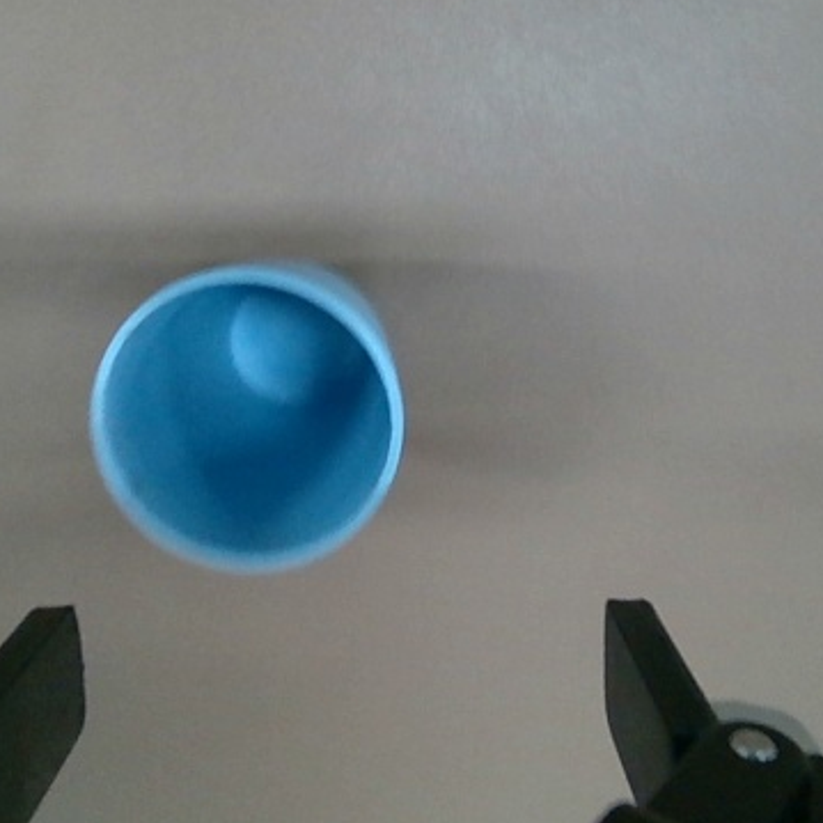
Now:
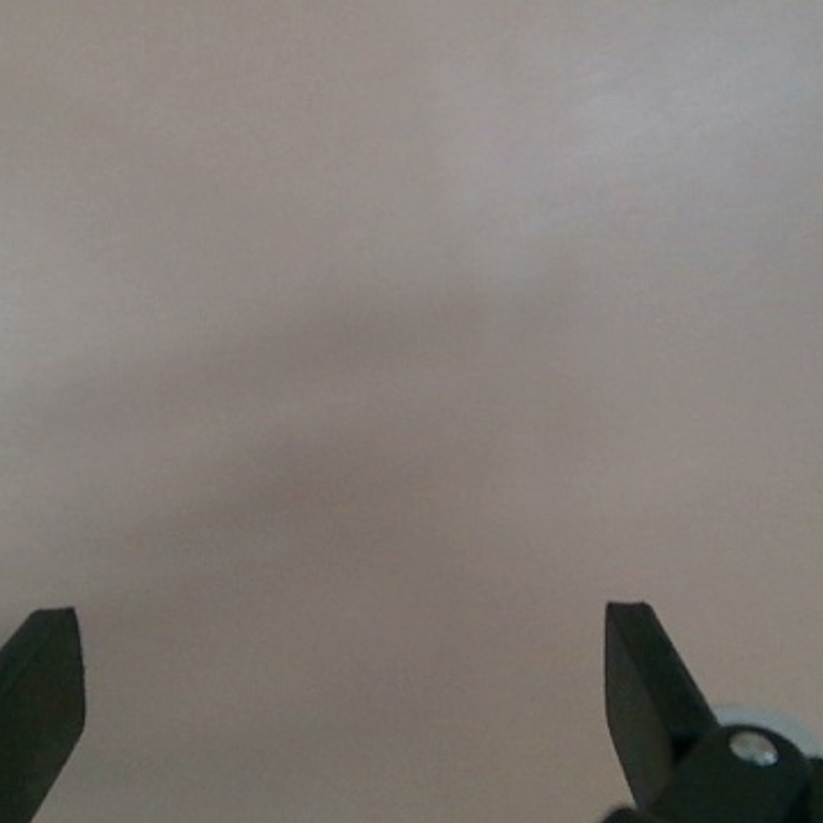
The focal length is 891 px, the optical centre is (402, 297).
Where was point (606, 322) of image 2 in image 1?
[74, 198]
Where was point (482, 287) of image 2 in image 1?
out of view
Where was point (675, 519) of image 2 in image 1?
[111, 501]
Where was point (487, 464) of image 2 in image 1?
out of view
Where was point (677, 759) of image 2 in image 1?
on the gripper
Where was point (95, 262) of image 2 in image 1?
out of view
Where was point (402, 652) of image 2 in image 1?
out of view
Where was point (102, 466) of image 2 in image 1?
out of view
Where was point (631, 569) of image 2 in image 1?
[38, 554]
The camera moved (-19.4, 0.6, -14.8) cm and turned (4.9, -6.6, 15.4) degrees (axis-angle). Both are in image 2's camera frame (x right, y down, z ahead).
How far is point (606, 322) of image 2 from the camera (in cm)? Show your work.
In image 1: (74, 198)
Lens distortion: small
Corrected for the turn = (74, 198) rotated by (-4.9, 6.6, -15.4) degrees = (182, 350)
Shift in x = 182 - 606 = -424 px
Pixels from centre = 182 - 402 = -220 px
Depth = (focal length * move right - pixels from centre * move ahead) / shift = (891 * (-19.4) - (-220) * (-14.8)) / (-424) = (-17285.4 - 3256) / (-424) = -20541.4 / (-424) = 48.4 cm
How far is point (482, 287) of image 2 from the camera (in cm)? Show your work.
In image 1: out of view, so can't triangulate
Depth: about 48.6 cm
